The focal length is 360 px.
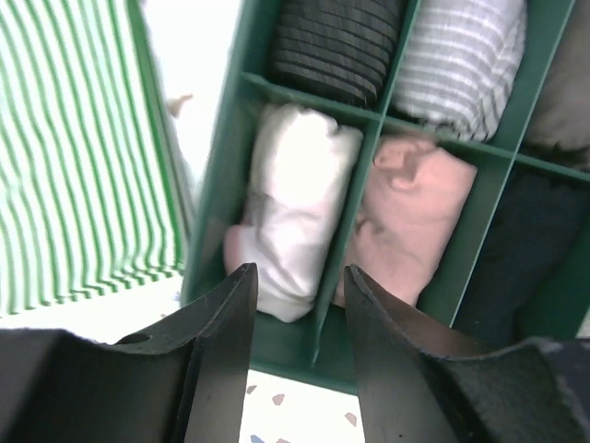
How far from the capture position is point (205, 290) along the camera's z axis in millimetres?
172

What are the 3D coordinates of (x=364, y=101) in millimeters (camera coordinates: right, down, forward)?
(27, -55, 159)

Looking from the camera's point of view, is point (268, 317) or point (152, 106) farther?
point (152, 106)

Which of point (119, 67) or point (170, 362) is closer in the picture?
point (170, 362)

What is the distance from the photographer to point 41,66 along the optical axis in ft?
0.681

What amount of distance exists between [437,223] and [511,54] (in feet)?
0.270

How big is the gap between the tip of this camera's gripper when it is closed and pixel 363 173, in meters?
0.053

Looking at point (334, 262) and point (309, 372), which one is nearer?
point (309, 372)

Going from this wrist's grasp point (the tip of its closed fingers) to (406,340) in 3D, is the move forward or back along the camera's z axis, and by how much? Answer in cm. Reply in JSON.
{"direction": "back", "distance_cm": 7.6}

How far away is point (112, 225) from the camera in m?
0.223

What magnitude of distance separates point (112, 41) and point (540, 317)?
0.910ft

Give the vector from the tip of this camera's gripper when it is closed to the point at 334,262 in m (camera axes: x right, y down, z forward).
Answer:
(0.017, 0.000, 0.033)

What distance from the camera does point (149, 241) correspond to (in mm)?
220

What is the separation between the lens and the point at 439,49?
15.7 centimetres

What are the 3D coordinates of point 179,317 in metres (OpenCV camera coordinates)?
(-0.030, 0.022, 0.089)

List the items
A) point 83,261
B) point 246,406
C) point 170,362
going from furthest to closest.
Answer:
point 246,406
point 83,261
point 170,362

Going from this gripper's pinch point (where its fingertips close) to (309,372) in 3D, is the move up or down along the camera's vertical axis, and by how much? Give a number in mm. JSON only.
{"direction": "down", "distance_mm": 47}

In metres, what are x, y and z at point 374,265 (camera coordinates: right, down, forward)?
(0.039, 0.020, 0.195)

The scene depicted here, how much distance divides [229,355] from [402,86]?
5.33 inches

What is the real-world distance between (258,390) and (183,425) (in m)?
0.205

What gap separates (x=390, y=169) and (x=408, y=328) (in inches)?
4.75

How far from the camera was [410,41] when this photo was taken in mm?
161

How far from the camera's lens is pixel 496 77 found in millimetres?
160

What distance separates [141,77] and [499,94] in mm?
189

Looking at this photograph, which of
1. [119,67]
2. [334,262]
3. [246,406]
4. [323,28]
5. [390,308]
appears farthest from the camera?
[246,406]

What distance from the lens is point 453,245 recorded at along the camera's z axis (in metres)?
0.187

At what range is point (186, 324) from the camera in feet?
0.275
